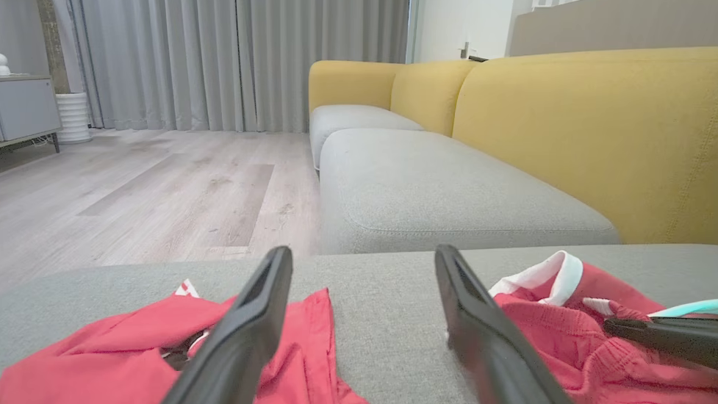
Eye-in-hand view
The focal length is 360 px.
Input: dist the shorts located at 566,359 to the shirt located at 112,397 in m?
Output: ~0.280 m
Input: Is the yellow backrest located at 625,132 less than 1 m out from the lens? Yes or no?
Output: yes
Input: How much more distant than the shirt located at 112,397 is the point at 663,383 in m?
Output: ~0.028 m
